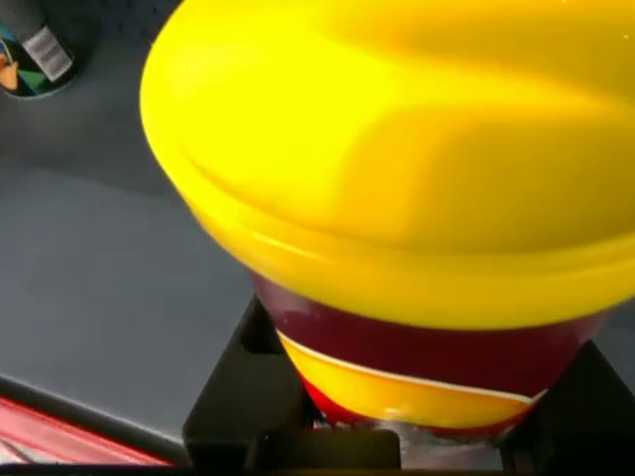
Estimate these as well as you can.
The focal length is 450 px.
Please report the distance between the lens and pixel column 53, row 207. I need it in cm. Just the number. 31.8
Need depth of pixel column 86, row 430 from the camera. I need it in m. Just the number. 0.246
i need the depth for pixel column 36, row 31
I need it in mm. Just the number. 349
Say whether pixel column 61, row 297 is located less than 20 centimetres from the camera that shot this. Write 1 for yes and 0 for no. 0
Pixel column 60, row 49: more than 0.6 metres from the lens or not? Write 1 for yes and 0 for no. 0
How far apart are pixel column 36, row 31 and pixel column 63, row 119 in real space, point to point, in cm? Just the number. 6.2
